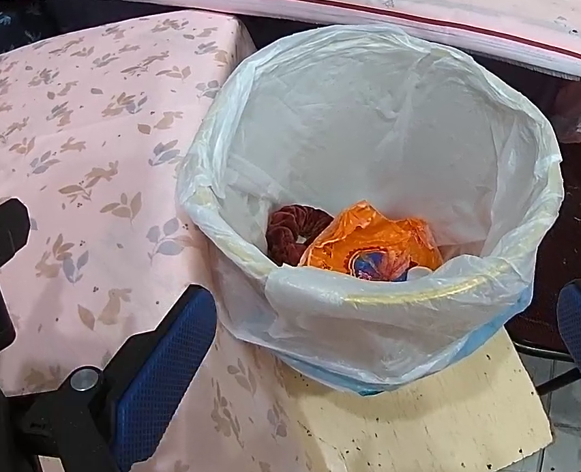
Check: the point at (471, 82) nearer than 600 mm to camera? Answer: yes
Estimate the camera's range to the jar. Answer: not in the image
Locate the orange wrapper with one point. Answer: (369, 242)
